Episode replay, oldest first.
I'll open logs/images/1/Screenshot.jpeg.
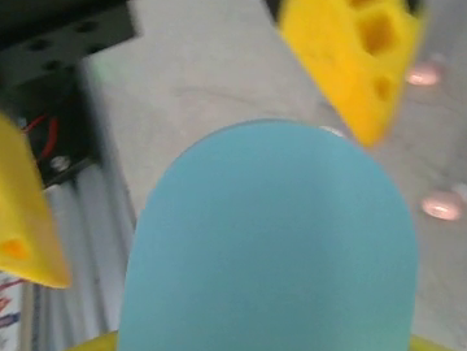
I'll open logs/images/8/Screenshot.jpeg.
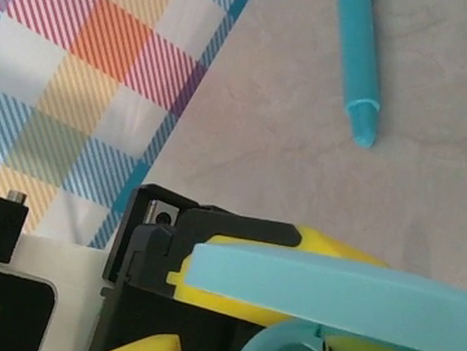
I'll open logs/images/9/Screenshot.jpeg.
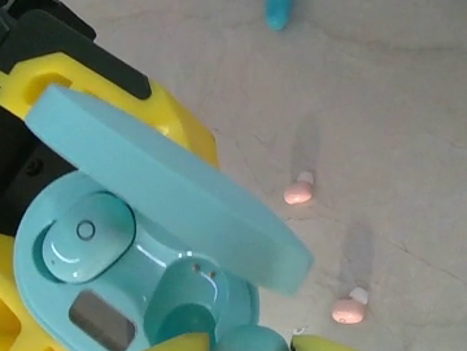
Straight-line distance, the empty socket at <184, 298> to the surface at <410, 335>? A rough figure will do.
My estimate is 10 in.

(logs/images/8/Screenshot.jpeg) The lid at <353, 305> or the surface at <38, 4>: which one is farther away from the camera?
The farther one is the surface at <38, 4>.

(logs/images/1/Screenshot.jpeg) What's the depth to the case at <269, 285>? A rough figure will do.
Its depth is about 3 in.

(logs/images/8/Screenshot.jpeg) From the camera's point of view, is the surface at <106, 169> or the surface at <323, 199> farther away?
Probably the surface at <106, 169>.

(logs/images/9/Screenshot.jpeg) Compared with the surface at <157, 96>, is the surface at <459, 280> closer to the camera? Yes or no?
No

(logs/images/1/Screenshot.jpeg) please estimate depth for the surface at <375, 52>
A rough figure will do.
Roughly 6 in.

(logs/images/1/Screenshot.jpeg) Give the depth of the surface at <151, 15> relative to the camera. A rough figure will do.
It's 19 in away.

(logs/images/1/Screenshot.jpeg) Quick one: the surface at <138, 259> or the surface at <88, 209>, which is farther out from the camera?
My answer is the surface at <88, 209>.

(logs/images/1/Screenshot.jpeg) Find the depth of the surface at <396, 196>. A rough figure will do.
About 3 in from the camera.

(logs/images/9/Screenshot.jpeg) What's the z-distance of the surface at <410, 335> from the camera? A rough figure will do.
13 in.

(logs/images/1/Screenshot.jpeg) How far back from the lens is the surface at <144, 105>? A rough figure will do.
I'd estimate 17 in.

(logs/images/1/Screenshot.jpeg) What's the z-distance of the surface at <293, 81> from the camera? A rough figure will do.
Looks like 15 in.

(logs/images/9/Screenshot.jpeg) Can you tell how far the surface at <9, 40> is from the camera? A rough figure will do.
That's 5 in.

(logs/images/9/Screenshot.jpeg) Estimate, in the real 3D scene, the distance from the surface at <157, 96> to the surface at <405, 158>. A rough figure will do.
Close to 11 in.

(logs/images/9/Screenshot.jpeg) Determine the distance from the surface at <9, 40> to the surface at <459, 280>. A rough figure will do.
12 in

